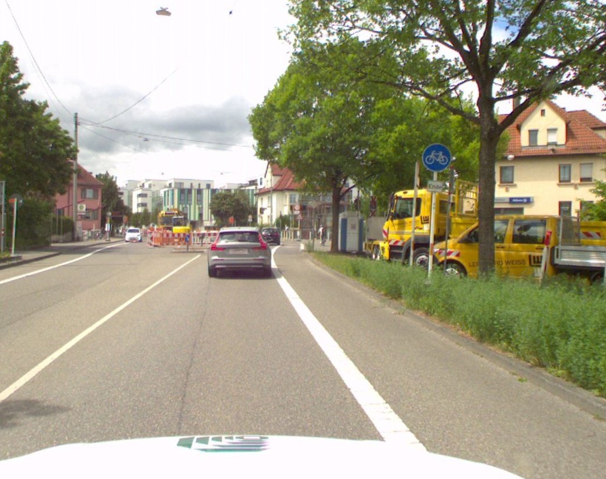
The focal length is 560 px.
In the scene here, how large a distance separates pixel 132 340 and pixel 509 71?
22.2 ft

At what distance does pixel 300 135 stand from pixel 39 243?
19.7 metres

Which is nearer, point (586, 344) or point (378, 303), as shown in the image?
point (586, 344)

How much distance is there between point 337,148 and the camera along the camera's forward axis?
28374 millimetres

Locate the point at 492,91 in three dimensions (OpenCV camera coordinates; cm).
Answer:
(351, -280, 1141)

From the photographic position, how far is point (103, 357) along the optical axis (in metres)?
6.38

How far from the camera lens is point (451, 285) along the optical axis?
353 inches

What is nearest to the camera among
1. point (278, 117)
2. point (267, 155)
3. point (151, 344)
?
point (151, 344)

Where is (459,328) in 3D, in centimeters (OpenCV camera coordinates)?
(200, 116, 800)

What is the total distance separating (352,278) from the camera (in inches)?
582

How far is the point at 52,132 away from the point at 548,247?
2829 centimetres

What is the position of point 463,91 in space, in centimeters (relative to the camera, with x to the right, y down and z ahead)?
(390, -372, 1495)

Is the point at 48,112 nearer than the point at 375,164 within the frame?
No

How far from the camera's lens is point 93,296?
11.6 metres

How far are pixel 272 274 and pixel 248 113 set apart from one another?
13.6 metres

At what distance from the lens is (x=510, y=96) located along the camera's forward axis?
11432mm

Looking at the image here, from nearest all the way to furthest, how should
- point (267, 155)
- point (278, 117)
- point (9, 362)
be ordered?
point (9, 362)
point (278, 117)
point (267, 155)

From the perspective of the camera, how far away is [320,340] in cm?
750

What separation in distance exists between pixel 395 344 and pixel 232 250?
8.74 m

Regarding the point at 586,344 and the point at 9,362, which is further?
the point at 9,362

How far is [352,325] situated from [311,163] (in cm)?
1826

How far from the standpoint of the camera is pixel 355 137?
25593 mm

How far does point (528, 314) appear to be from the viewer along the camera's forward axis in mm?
7112
